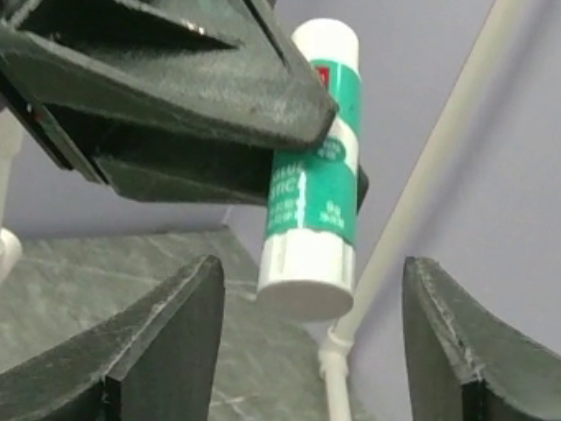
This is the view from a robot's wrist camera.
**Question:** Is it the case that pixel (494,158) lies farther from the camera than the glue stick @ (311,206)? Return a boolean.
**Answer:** True

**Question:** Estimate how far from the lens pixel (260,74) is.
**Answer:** Close to 16.4 cm.

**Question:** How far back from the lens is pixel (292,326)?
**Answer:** Depth: 90.9 cm.

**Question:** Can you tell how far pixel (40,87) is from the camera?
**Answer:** Looks like 18.0 cm.

